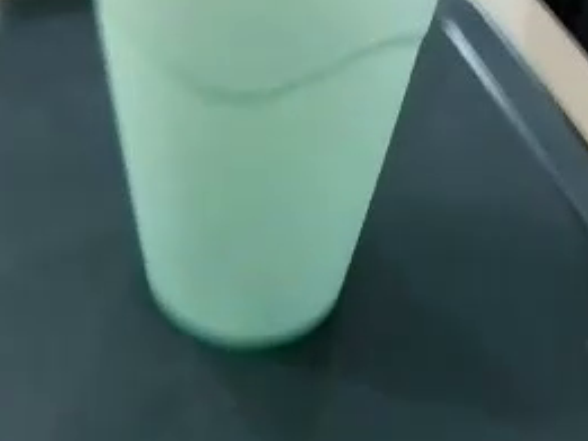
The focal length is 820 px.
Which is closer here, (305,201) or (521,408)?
(305,201)

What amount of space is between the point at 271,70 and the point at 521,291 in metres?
0.156

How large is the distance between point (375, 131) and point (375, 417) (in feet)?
0.311

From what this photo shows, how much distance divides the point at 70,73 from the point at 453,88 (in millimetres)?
167

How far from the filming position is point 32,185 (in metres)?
0.295

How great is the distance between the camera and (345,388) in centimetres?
25.0

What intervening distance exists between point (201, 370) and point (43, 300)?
0.059m

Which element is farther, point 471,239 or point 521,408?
point 471,239

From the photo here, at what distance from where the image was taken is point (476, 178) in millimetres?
317

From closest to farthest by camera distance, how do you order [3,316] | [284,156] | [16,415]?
1. [284,156]
2. [16,415]
3. [3,316]

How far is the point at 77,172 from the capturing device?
300 mm

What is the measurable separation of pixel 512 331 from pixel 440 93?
4.87 inches

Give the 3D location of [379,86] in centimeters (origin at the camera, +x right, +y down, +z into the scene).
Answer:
(1.9, -3.0, 18.1)

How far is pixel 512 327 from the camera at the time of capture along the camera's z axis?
0.271 m

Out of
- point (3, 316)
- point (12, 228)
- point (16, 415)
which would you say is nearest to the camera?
point (16, 415)

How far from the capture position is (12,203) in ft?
0.943

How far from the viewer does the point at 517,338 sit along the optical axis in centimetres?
26.9

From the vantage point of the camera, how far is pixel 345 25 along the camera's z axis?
157 millimetres

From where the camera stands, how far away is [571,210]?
31.1 cm

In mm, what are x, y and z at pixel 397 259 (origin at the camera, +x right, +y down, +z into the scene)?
(37, 14, 287)

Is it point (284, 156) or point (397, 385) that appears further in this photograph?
point (397, 385)

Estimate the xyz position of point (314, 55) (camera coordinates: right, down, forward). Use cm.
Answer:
(0.4, -3.3, 16.2)

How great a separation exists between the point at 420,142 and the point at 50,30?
175 mm
